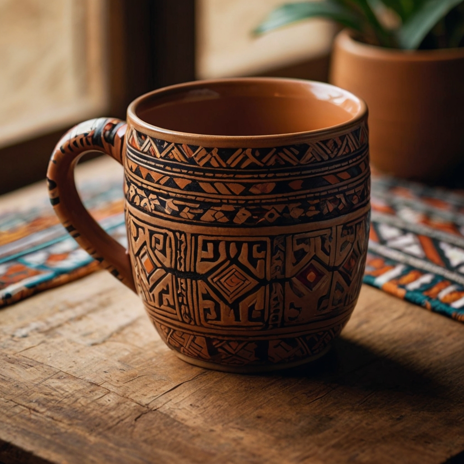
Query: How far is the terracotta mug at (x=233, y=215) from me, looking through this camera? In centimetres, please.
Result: Its depth is about 40.1 centimetres.
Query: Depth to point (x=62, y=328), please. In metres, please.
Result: 0.477 metres or so.
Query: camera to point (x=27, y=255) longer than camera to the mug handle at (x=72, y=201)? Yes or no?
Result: yes
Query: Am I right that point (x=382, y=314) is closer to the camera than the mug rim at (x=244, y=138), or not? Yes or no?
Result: no
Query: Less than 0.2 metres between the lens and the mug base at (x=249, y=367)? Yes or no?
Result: no
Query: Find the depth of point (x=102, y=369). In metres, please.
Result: Approximately 0.446 metres.
